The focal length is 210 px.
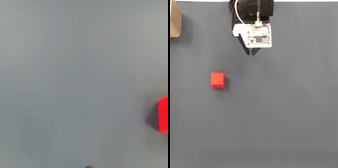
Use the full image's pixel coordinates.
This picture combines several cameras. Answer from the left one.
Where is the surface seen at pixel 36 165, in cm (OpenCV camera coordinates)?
(-5.0, 8.6, 21.0)

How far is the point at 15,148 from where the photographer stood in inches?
8.36

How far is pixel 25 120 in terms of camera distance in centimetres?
22.1

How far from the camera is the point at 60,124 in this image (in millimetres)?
222

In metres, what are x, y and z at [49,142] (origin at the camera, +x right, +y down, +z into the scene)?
(-0.037, 0.063, 0.217)

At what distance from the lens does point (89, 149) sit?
0.715 feet

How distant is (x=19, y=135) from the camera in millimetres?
216

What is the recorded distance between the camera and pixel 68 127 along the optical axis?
222 millimetres

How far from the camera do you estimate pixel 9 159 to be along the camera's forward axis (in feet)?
0.69

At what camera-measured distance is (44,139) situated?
0.22 metres

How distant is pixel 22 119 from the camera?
221mm
